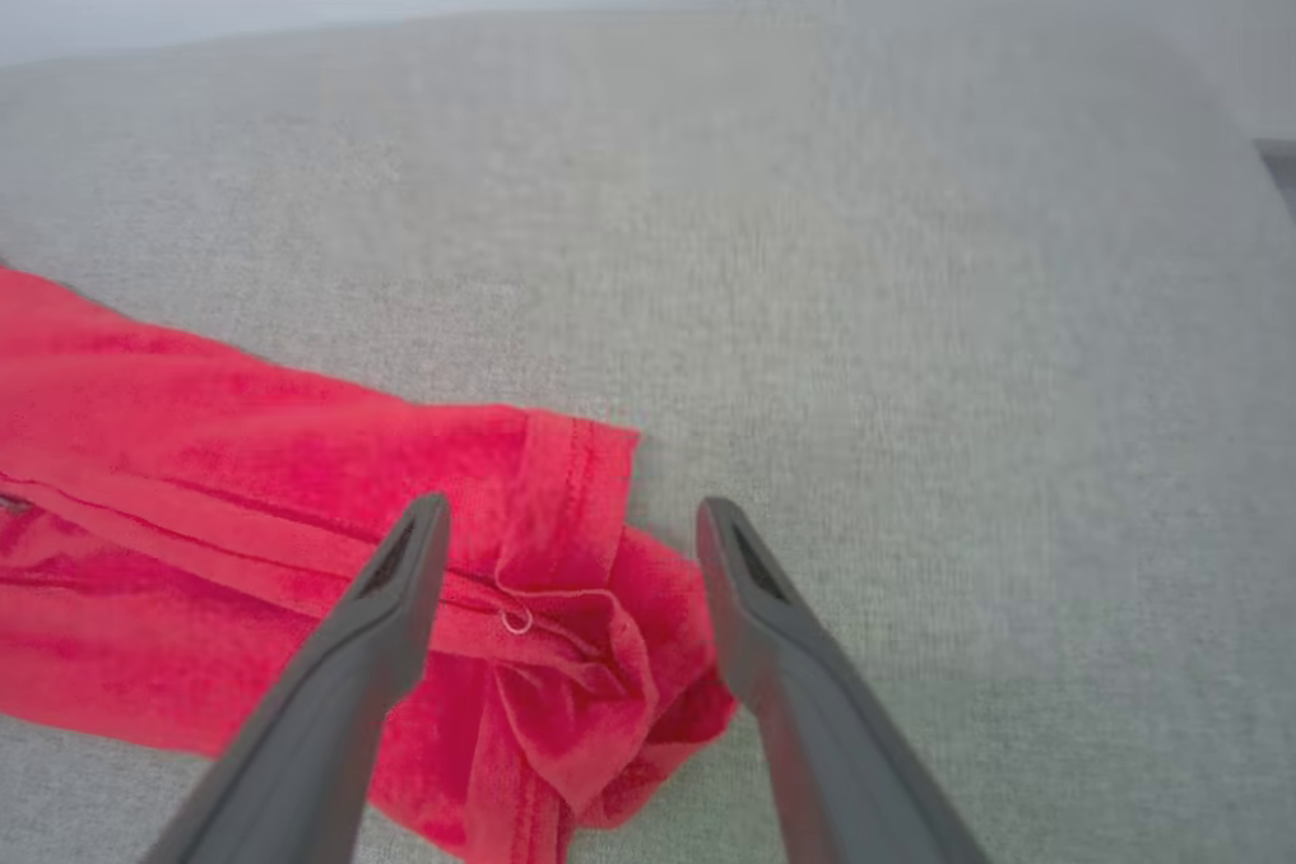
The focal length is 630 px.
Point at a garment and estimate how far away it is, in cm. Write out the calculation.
Pixel: (75, 502)
Opposite edges: (171, 749), (290, 369)
Size in pixels = √((290 − 171)² + (749 − 369)²) = 398 px
Real size ≈ 11.6 cm
Distance = focal length × real size / size in pixels = 630 × 11.6 / 398 = 18.4 cm
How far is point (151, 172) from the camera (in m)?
0.292
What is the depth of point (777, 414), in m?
0.198
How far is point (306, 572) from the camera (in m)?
0.168
